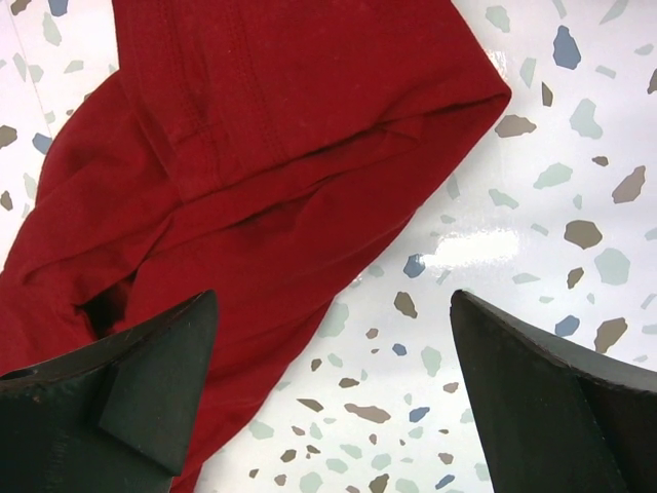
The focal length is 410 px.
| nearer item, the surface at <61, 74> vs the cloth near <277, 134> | cloth near <277, 134> |
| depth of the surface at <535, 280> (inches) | 9.4 |
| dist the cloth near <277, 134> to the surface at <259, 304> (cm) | 9.4 |
